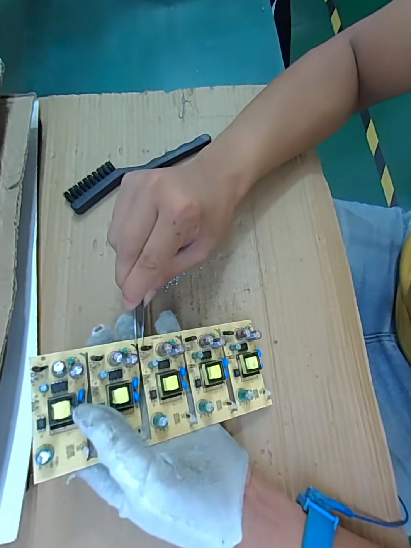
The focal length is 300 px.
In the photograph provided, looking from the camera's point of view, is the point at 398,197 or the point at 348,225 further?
the point at 398,197

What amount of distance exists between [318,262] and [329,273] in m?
0.015

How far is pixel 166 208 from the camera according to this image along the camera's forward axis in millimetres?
201

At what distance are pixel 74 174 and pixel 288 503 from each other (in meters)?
0.359

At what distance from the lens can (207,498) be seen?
0.179 metres

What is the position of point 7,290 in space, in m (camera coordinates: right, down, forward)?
(-0.163, 0.013, 0.249)

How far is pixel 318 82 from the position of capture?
11.21 inches

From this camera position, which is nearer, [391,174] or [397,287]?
[397,287]

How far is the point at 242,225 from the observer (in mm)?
319

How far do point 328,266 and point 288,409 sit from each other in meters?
0.140

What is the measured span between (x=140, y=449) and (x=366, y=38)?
0.395 meters

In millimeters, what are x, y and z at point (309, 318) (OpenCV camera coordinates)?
(99, 42, 292)

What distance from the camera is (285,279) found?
0.302m

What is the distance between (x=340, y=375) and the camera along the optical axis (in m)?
0.281

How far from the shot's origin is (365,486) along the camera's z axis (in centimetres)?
25.9

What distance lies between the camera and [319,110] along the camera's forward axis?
0.288 m

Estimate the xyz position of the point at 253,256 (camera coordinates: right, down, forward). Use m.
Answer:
(0.049, -0.019, 0.310)

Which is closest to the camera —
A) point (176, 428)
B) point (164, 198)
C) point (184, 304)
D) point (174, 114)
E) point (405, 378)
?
point (164, 198)

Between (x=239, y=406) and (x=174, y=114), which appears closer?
(x=239, y=406)

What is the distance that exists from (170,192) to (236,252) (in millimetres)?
130

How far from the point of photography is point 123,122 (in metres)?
0.355

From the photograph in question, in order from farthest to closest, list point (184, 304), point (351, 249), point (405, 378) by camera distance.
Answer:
point (351, 249) > point (405, 378) > point (184, 304)

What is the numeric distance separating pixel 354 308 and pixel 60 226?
30.9 centimetres
